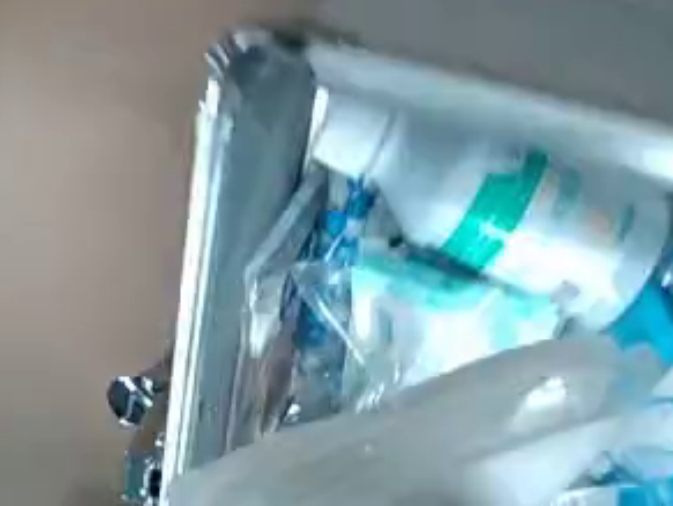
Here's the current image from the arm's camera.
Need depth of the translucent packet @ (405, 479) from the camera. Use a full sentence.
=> The z-distance from the camera to the translucent packet @ (405, 479) is 122 millimeters.
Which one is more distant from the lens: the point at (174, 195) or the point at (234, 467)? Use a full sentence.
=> Depth comparison of the point at (174, 195) and the point at (234, 467): the farther is the point at (174, 195).
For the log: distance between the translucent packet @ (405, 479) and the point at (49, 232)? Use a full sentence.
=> The 3D distance between the translucent packet @ (405, 479) and the point at (49, 232) comes to 257 millimeters.
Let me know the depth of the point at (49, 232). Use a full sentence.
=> From where the picture was taken, the point at (49, 232) is about 346 millimeters away.
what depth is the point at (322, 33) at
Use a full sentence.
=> Seen from the camera, the point at (322, 33) lies at a depth of 163 millimeters.
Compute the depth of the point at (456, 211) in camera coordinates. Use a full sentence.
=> The z-distance from the camera to the point at (456, 211) is 243 millimeters.
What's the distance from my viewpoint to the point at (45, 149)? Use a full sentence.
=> Relative to the camera, the point at (45, 149) sits at a depth of 328 millimeters.
